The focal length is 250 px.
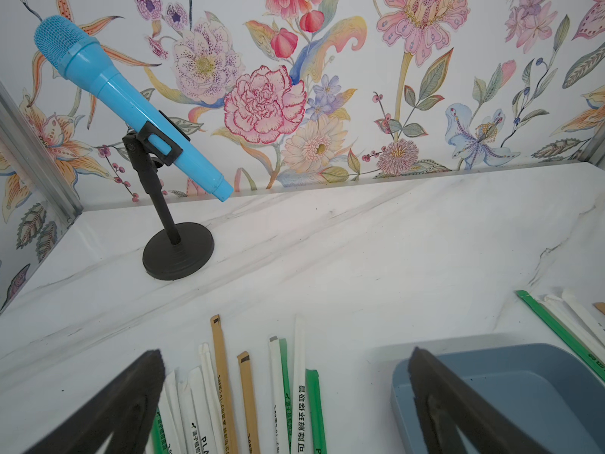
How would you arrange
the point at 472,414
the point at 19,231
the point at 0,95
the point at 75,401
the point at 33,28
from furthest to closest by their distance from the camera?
the point at 19,231
the point at 0,95
the point at 33,28
the point at 75,401
the point at 472,414

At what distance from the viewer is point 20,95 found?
1.315 ft

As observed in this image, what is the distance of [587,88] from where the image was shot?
536mm

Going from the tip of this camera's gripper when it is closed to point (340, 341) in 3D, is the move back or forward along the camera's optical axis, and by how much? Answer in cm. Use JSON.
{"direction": "forward", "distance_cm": 21.6}

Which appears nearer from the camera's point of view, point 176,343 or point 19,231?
point 176,343

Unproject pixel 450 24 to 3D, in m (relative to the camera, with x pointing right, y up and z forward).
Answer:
(0.244, 0.313, 0.428)

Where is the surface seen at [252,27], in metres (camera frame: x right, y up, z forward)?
(-0.081, 0.299, 0.396)

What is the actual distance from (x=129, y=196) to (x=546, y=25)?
0.84m

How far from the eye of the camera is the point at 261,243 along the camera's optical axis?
42.9 cm

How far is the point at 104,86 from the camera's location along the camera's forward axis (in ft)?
0.81

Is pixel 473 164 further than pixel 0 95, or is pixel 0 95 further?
pixel 473 164

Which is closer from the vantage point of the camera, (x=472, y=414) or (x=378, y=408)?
(x=472, y=414)

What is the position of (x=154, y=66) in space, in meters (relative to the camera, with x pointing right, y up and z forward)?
(-0.249, 0.252, 0.407)

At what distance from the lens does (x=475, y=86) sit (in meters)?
0.50

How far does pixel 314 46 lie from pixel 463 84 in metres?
0.29

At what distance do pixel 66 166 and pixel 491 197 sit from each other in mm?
850

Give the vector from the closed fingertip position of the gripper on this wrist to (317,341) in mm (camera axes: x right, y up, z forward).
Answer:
(23, -80, 214)

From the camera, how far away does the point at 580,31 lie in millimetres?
464

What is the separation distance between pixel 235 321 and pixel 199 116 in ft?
1.17

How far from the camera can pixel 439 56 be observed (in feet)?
1.50

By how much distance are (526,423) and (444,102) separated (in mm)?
480

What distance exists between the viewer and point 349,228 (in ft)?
1.50

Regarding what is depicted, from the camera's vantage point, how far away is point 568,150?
24.86 inches

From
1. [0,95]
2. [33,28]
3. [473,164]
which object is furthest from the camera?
[473,164]

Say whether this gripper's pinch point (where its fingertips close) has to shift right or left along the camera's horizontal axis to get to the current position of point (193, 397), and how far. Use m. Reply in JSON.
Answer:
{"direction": "left", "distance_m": 0.111}

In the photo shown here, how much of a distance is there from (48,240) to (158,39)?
0.43 m

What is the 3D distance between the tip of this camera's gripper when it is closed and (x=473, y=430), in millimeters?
56
